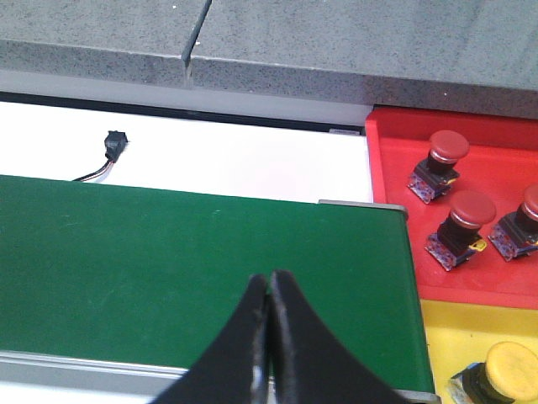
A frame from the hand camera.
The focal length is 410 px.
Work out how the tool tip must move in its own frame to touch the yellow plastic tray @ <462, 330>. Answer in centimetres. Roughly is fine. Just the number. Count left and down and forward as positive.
(-17, +17, +20)
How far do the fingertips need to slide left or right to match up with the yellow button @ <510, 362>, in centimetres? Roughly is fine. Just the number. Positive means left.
-16
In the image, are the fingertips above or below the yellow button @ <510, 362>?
above
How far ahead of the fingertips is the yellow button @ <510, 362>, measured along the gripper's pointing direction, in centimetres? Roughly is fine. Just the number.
12
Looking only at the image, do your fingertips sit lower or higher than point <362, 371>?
higher
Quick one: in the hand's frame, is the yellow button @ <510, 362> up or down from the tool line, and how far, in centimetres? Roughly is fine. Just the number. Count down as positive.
+13
